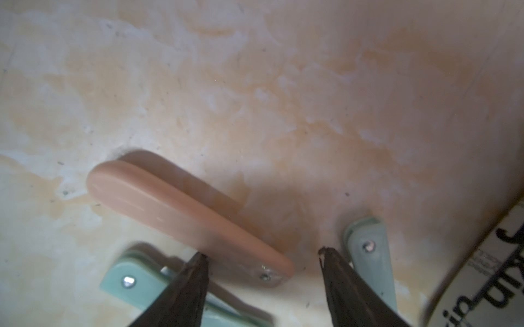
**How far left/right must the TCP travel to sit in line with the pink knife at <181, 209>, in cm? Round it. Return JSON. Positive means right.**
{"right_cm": -4}

